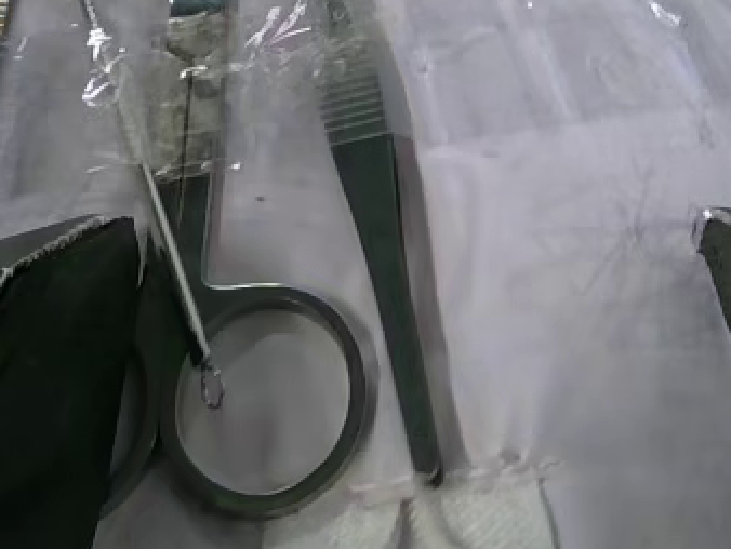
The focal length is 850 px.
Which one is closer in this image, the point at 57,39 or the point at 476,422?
the point at 476,422

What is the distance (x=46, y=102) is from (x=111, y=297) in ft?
0.130

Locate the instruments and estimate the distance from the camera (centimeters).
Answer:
[370,176], 11.2 centimeters

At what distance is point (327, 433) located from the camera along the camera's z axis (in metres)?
0.096

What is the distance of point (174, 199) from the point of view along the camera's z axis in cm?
11.1

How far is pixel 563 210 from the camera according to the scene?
0.110 metres

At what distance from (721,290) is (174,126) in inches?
2.87

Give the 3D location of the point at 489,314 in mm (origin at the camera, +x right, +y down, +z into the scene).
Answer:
(15, 5, 103)

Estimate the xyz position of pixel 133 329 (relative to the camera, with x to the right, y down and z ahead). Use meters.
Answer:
(-0.027, 0.006, 0.100)

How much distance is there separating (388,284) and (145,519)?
1.49 inches

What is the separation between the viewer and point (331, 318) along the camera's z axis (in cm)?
10.2

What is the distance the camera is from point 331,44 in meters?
0.124

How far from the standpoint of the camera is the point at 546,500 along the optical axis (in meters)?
0.091

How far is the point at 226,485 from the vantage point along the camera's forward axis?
9.3 cm

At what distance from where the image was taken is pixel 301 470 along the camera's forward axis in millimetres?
94

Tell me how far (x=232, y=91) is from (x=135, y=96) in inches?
0.56

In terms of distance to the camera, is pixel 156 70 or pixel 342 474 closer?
pixel 342 474
